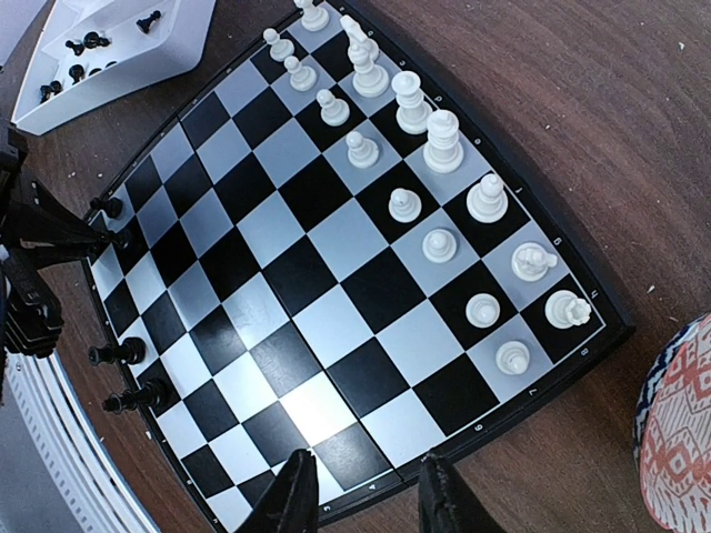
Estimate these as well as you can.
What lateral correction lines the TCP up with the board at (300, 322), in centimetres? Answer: Left: 3.3 centimetres
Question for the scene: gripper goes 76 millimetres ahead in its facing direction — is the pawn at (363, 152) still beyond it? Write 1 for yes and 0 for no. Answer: 1
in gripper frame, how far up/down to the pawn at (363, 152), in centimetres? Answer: Up: 6.5 centimetres
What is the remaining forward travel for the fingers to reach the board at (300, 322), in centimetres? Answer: About 10.1 centimetres
